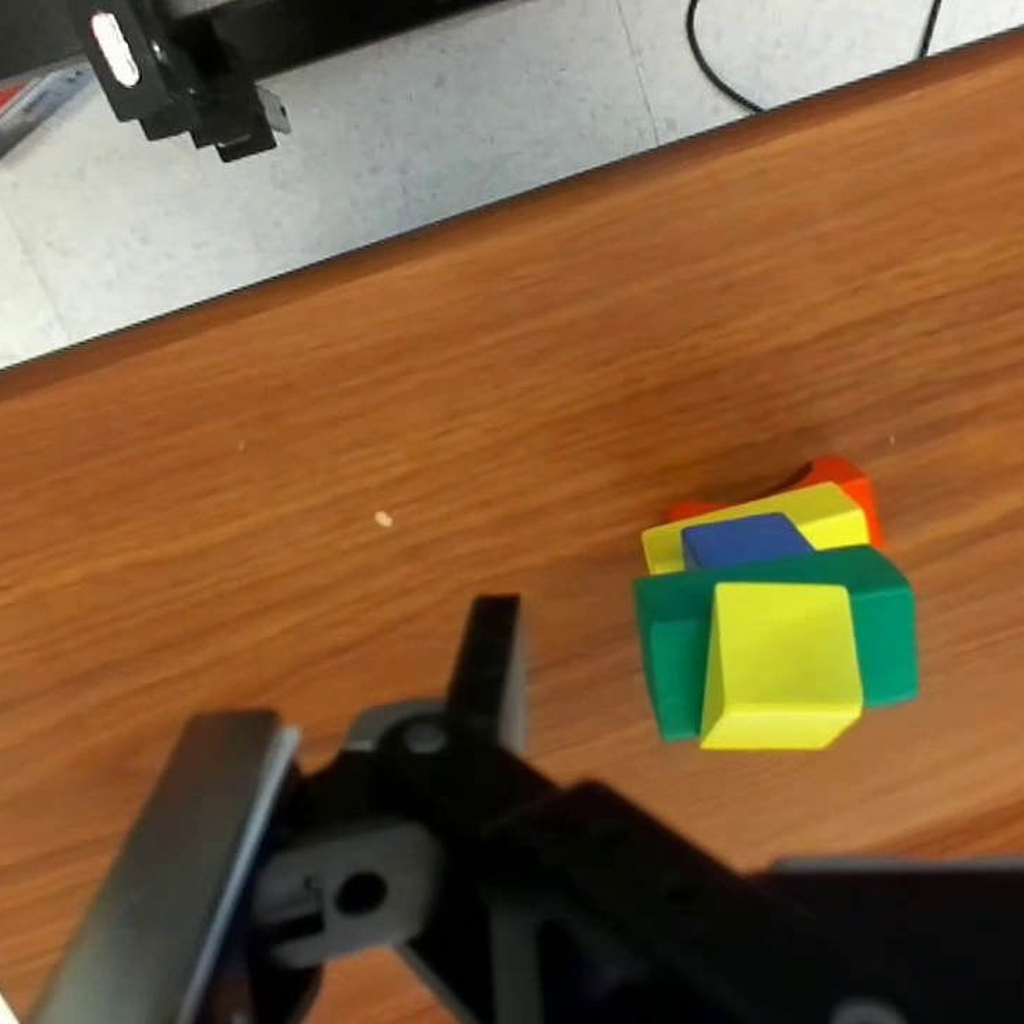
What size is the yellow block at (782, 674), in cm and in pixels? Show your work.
True span ≈ 3.7 cm
Edge pixels: (781, 749), (785, 585)
Span in pixels = √((785 - 781)² + (749 - 585)²) = 164 px
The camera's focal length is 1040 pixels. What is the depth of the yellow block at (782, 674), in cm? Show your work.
Depth = focal length · true span / span in pixels = 1040 · 3.7 / 164 = 23.5 cm
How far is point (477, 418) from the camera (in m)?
0.321
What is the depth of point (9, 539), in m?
0.315
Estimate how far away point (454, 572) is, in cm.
33.6
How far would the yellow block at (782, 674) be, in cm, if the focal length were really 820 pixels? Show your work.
Depth = focal length · true span / span in pixels = 820 · 3.7 / 164 = 18.5 cm
